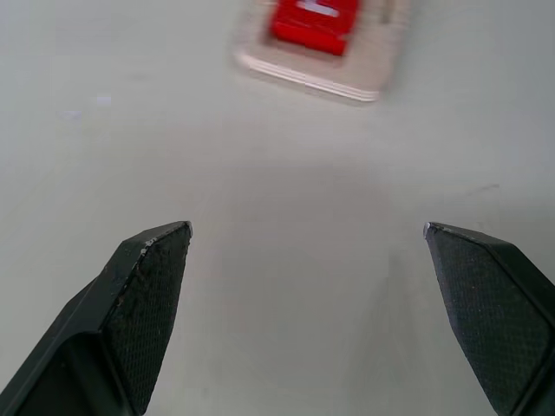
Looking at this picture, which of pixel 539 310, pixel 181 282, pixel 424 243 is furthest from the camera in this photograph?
pixel 424 243

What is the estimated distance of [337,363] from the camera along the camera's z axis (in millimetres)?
100

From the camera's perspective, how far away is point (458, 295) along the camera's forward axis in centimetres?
8.4

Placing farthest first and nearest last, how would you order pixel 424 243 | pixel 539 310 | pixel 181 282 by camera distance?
pixel 424 243
pixel 181 282
pixel 539 310

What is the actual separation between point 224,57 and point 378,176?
0.075m

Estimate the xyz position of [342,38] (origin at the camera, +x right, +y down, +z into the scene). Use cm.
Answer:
(2.4, -6.3, 12.4)

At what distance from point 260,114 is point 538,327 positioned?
0.335ft

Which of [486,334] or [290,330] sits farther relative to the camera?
[290,330]

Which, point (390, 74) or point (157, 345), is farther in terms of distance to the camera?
point (390, 74)

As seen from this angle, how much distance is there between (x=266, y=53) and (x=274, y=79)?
10 millimetres

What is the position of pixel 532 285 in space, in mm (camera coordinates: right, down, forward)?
(48, 14, 63)

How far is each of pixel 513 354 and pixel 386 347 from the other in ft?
0.133

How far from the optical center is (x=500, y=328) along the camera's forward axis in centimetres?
6.8

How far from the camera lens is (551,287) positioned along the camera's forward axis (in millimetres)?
63

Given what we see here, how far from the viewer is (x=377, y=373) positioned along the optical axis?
0.098 meters

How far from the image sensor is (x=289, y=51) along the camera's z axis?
13.0 cm

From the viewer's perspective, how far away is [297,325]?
10.3 cm

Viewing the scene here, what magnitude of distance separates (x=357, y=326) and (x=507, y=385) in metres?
0.043

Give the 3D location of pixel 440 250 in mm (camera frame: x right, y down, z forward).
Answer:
(44, 11, 92)

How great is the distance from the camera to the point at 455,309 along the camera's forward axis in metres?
0.085

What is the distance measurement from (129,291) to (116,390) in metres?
0.018

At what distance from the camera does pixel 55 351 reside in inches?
2.09

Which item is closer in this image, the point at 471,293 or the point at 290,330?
the point at 471,293
